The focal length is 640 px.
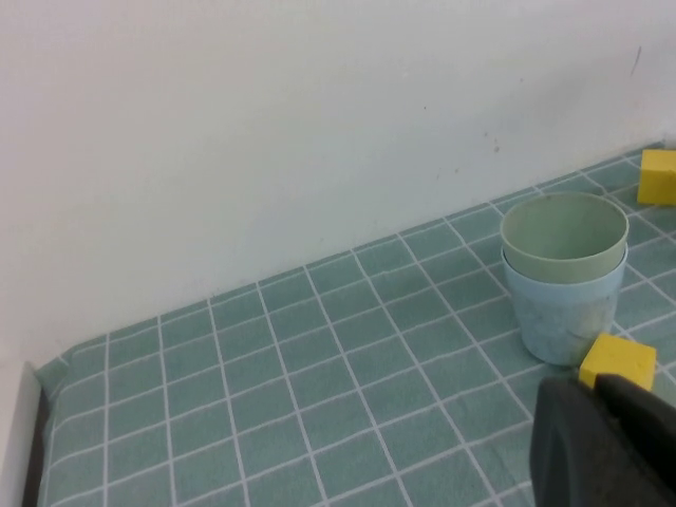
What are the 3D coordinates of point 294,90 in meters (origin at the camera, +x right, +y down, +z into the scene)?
(-0.038, -0.142, 0.539)

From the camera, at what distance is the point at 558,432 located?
0.322 feet

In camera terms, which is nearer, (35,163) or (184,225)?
(35,163)

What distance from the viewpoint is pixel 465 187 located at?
2.107 ft

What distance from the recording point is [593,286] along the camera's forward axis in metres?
0.395

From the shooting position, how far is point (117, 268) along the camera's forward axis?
1.911 feet

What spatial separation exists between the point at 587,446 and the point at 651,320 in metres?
0.435

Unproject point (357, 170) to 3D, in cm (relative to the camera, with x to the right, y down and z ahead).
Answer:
(1.7, -8.3, 59.7)

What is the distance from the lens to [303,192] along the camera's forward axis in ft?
1.949

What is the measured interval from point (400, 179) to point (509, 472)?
0.999ft

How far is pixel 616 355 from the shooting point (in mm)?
408

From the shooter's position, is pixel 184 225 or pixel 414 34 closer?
pixel 414 34

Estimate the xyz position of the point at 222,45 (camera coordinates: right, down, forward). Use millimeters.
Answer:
(-91, -167, 503)

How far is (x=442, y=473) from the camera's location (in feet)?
1.342

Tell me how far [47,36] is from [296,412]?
0.327m

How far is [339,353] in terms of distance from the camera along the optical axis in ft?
1.706

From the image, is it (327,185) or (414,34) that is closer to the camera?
(414,34)

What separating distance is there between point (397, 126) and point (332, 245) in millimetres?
133

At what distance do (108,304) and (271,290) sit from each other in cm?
15.1

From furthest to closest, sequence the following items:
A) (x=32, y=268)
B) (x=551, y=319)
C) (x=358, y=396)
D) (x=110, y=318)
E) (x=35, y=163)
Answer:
1. (x=110, y=318)
2. (x=32, y=268)
3. (x=35, y=163)
4. (x=358, y=396)
5. (x=551, y=319)

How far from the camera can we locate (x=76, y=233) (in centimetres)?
55.3

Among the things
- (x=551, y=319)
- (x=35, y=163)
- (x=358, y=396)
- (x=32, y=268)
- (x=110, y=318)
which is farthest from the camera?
(x=110, y=318)

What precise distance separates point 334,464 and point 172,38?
13.15 inches
